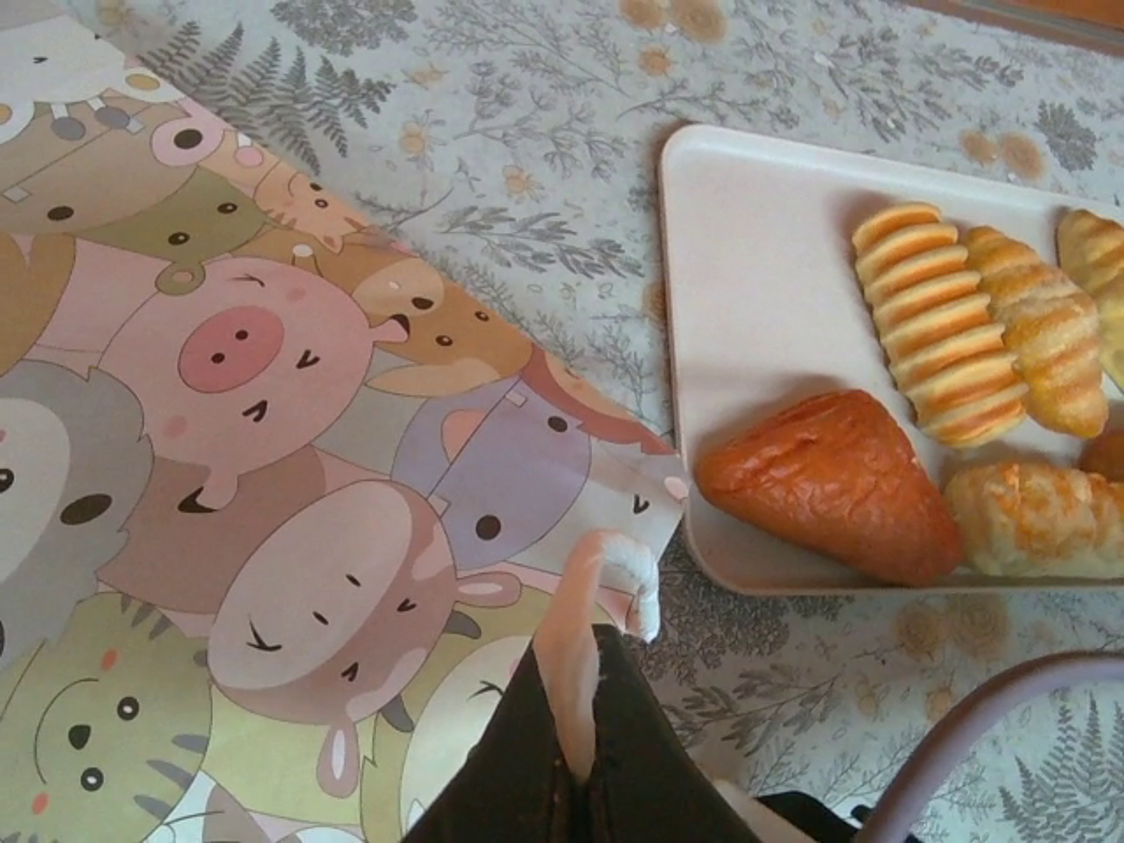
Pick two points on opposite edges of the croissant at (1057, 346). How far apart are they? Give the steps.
True span: about 12.8 cm
Edge pixels: (1013, 238), (1094, 437)
Apparent span = sqrt((1094 - 1013)^2 + (437 - 238)^2) = 215 px
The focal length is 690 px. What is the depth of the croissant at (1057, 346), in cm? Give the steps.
Distance = focal length * true span / apparent span = 690 * 12.8 / 215 = 41.1 cm
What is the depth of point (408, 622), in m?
0.18
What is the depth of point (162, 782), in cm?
16.1
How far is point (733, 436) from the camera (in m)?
0.36
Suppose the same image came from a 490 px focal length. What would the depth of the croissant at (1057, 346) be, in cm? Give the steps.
Distance = focal length * true span / apparent span = 490 * 12.8 / 215 = 29.2 cm
